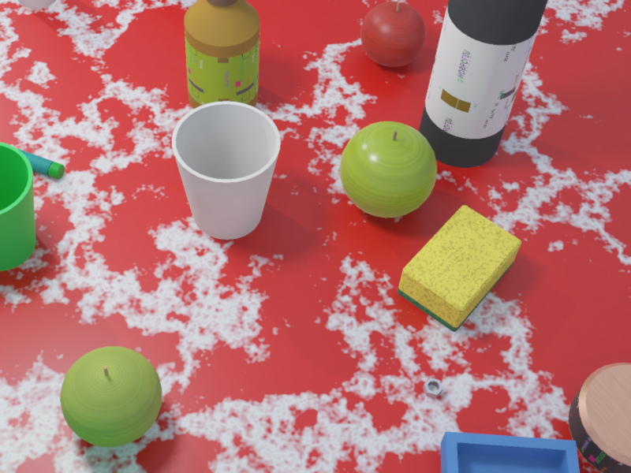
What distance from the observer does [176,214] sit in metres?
0.811

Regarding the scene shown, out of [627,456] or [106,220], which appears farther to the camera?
[106,220]

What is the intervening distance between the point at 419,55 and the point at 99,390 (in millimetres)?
491

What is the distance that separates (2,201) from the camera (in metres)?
0.778

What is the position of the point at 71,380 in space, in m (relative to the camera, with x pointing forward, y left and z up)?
(0.650, 0.169, -0.099)

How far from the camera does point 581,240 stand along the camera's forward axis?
82.4 cm

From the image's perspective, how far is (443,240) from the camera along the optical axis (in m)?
0.770

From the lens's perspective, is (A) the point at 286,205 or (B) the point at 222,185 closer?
(B) the point at 222,185

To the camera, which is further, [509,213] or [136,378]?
[509,213]

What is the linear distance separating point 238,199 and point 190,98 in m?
0.179

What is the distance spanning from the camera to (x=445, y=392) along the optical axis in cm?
72.8

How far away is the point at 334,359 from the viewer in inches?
29.08

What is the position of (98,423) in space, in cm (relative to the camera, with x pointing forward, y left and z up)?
(63.9, 14.7, -12.7)

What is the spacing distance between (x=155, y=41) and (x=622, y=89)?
18.42 inches

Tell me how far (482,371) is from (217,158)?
0.284 m

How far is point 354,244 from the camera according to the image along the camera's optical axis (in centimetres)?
80.5

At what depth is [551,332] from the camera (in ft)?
2.516

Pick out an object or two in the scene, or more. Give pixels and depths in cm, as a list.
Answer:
- cup (226, 155): 80.5 cm
